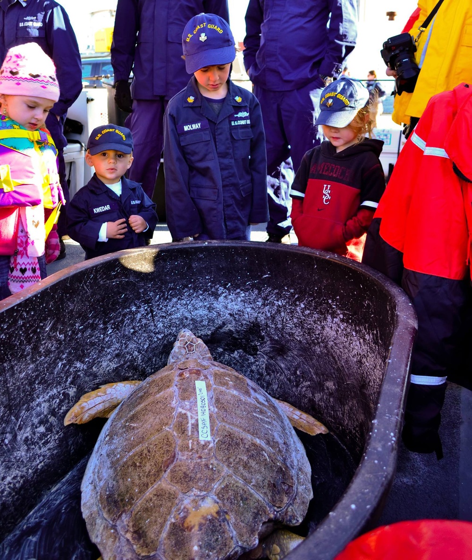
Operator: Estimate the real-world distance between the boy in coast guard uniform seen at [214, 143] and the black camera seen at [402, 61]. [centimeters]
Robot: About 65.3cm apart.
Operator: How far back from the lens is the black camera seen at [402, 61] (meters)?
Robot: It's roughly 2.253m from the lens.
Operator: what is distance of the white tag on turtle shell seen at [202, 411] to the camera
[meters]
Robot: Somewhere near 1.680m.
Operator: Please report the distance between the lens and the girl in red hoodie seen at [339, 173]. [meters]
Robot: Estimated at 2.355m.
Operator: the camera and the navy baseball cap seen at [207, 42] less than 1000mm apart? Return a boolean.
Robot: false
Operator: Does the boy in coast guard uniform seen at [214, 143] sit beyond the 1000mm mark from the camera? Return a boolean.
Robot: true
